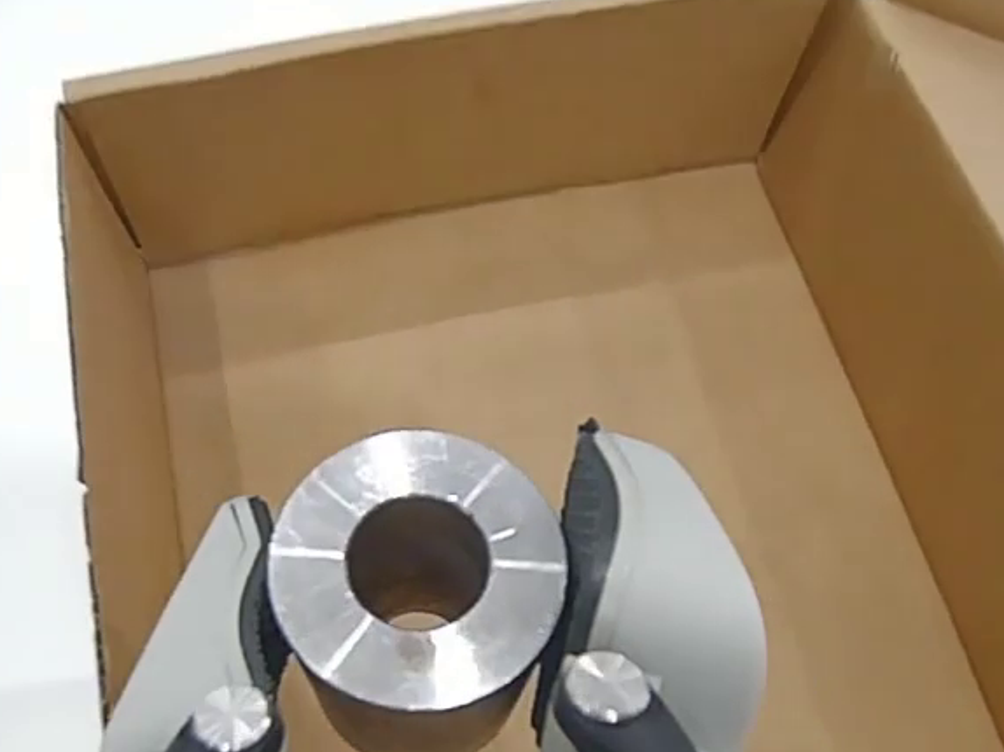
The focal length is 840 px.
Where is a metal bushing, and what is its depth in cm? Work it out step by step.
Pixel: (434, 654)
Edges: (278, 521), (536, 659)
Size in the image = √((536 − 278)² + (659 − 521)²) = 293 px
Physical size ≈ 3.8 cm
Distance = focal length × physical size ÷ size in the image = 840 × 3.8 ÷ 293 = 10.9 cm
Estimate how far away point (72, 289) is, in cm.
18.2
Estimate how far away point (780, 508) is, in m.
0.229
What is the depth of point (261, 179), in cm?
23.2
